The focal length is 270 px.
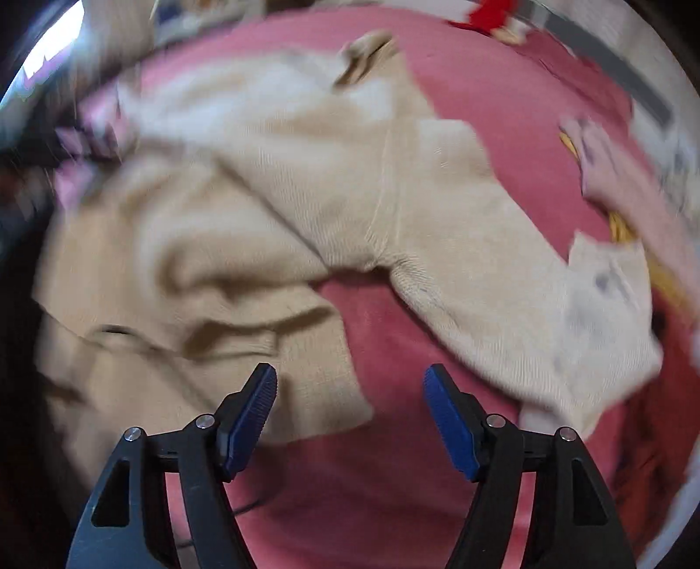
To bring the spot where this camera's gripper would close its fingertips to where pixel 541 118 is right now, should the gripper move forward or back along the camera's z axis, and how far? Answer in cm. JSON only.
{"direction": "forward", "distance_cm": 11.8}

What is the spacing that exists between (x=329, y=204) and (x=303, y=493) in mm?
163

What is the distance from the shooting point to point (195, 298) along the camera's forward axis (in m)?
0.128

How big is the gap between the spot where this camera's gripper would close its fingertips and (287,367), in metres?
0.036

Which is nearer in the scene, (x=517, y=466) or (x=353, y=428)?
(x=517, y=466)

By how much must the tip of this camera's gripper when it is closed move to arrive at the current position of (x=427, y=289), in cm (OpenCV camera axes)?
(4.2, -4.0, 1.8)

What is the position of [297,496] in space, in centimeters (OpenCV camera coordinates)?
(-3.0, 11.4, 12.0)

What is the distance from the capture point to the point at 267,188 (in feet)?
0.468

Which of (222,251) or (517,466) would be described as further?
(222,251)

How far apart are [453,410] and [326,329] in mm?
84

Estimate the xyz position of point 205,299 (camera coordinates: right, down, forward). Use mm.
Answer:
(-76, 2, 129)

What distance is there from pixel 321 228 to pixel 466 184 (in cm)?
11.2

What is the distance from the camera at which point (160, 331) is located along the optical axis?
123mm

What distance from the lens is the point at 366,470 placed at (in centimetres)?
12.9

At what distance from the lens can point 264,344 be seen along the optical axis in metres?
0.135

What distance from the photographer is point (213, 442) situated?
0.065m

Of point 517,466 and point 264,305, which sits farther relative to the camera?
point 264,305

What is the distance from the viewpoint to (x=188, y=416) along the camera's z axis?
0.120m

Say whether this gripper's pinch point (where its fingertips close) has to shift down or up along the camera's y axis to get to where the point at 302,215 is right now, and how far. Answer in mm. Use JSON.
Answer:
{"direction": "up", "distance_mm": 79}

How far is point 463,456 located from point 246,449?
0.222 feet

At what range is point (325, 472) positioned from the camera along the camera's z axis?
0.127 metres

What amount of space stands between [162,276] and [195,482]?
11.8 cm

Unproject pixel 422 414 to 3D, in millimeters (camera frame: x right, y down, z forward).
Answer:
(42, 69, 141)

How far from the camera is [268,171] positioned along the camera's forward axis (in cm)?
14.2

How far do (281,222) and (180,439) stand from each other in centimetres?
12.0
